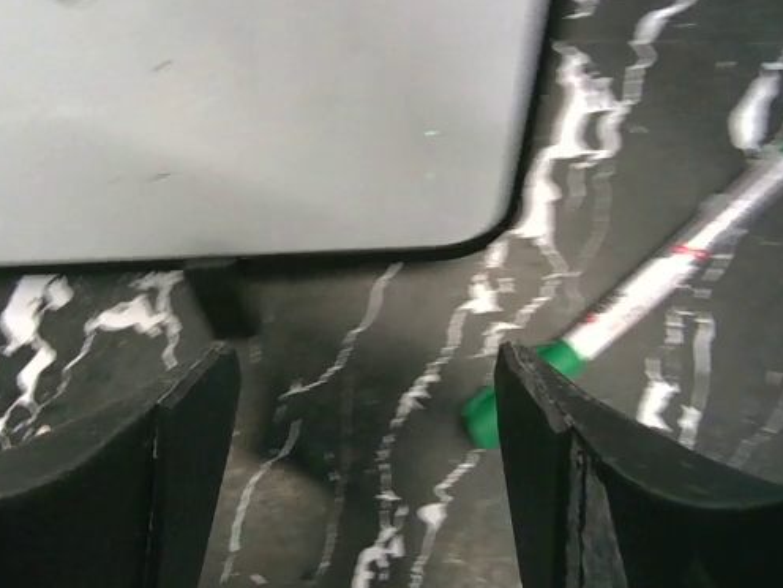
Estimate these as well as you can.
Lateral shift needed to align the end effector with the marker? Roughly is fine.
right by 12 cm
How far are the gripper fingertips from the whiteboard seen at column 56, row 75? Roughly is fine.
8 cm
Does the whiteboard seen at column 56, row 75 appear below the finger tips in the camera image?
no
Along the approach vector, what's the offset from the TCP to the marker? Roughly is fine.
8 cm
